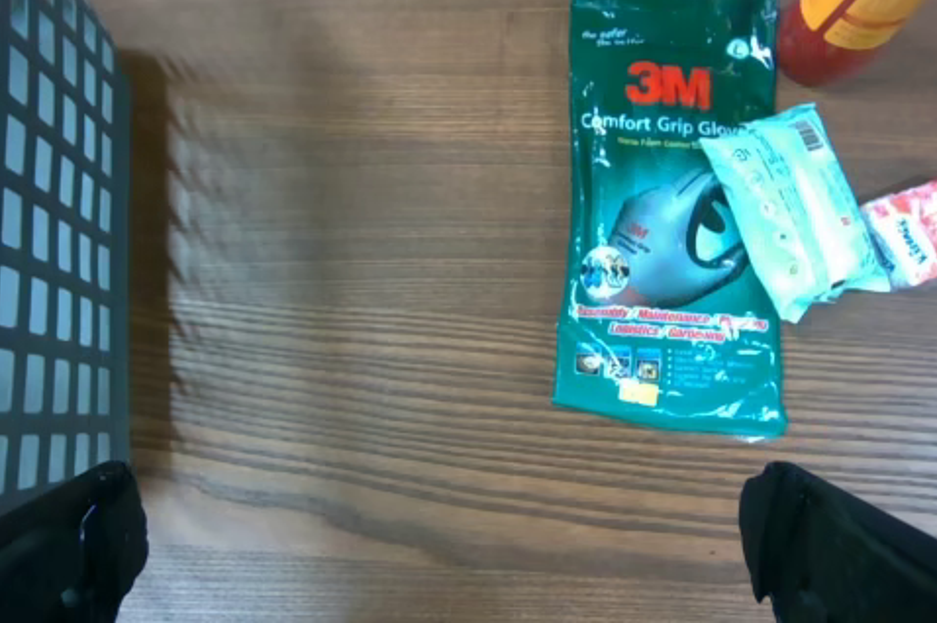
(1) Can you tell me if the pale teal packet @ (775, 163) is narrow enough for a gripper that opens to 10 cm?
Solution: Yes.
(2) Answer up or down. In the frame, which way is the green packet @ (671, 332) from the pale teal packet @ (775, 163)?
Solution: Down.
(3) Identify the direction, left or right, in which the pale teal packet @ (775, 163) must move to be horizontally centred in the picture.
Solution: Left.
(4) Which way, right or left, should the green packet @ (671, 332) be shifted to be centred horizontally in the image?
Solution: Left.
